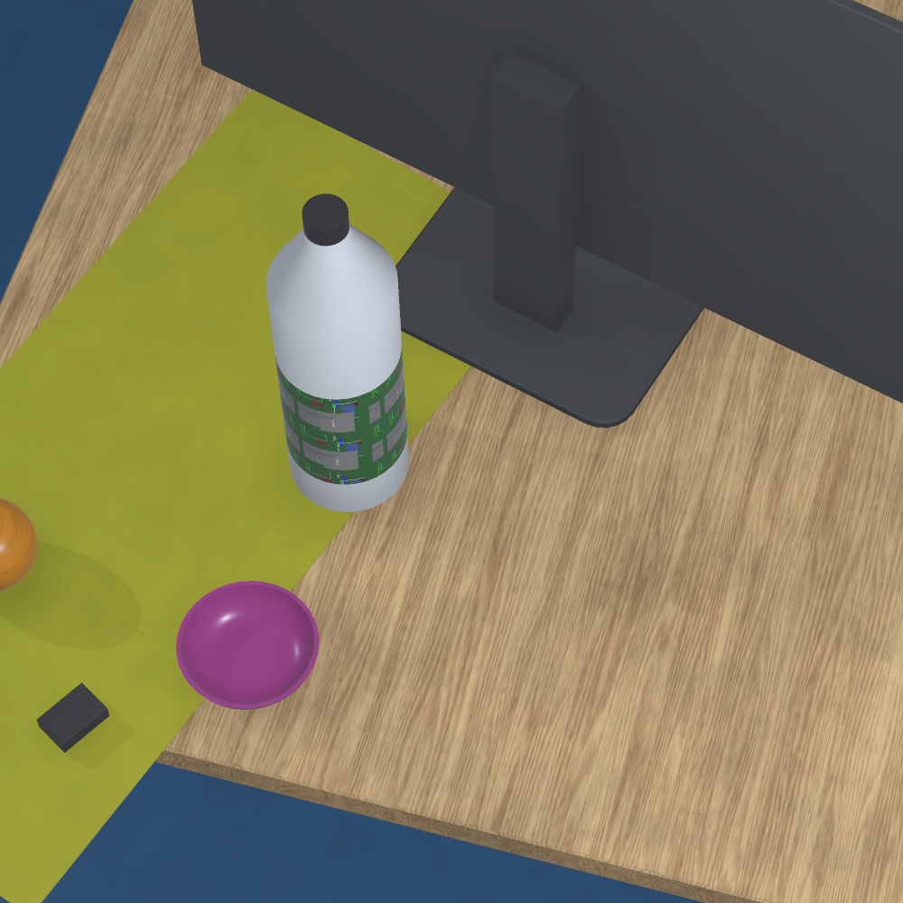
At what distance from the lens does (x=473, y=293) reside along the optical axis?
6.946 ft

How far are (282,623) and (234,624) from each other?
0.034 meters

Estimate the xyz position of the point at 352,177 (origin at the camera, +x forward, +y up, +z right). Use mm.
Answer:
(2188, 215, -78)

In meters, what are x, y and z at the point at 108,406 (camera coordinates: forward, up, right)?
(2.083, 0.033, -0.256)

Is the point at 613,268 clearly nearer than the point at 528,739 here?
No

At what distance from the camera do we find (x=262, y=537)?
2.023 meters

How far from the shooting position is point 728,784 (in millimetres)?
1917

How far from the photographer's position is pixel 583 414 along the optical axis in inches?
81.11

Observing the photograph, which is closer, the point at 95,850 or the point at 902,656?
the point at 902,656

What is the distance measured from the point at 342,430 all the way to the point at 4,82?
1608 mm

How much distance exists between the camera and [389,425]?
77.11 inches

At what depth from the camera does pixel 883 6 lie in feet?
7.440

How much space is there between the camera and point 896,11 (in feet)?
7.431

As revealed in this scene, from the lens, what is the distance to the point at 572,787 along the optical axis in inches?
75.51

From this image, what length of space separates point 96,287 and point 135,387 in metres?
0.098

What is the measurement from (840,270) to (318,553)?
1.412 ft

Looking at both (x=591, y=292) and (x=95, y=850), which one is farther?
(x=95, y=850)
